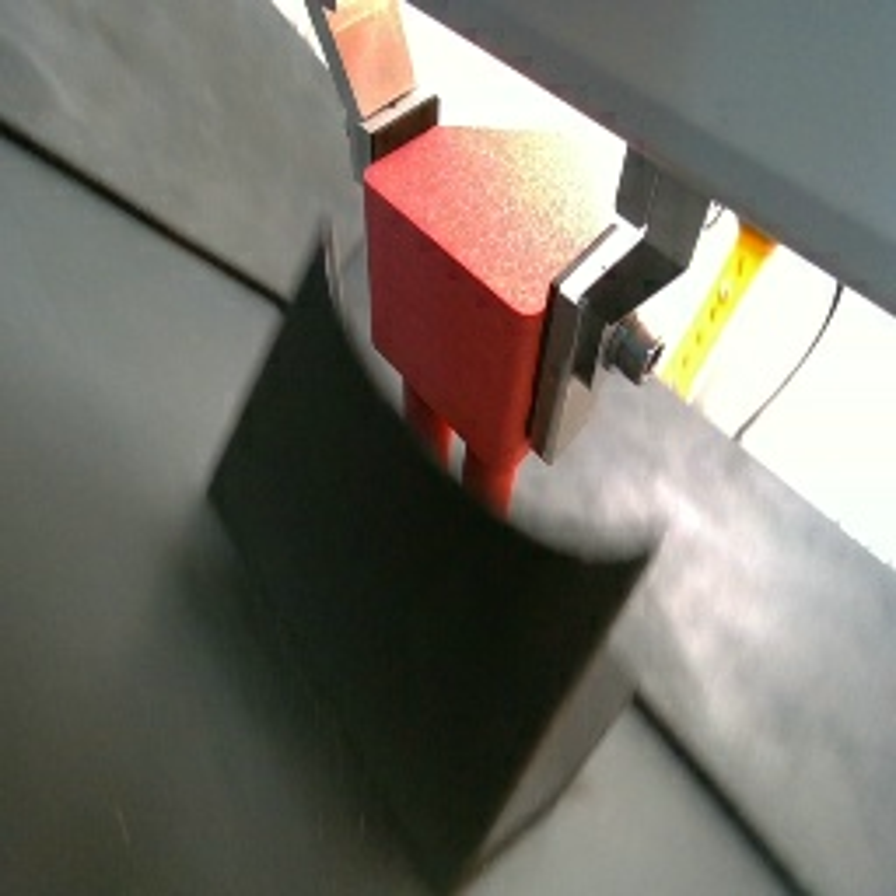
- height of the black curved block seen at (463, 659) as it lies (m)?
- around 0.062m
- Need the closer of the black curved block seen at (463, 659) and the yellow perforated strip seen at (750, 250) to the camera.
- the black curved block
